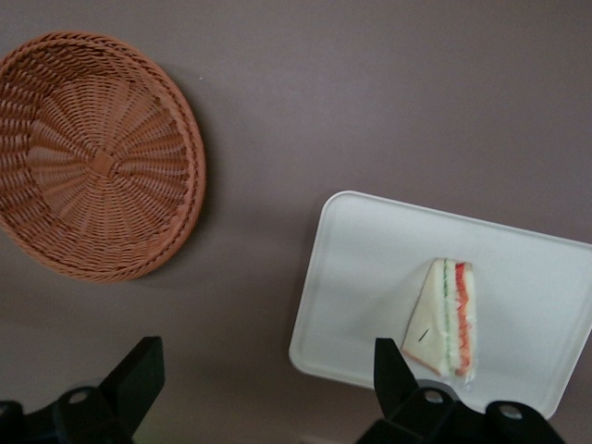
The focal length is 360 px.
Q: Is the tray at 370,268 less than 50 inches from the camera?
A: Yes
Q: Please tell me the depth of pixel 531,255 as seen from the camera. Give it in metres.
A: Roughly 0.459 metres from the viewpoint.
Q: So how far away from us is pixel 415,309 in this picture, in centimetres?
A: About 48.2 centimetres.
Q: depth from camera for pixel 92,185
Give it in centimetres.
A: About 47.1 centimetres.
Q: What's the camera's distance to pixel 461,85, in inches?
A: Approximately 16.7 inches.
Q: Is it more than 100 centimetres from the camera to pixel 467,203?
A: No
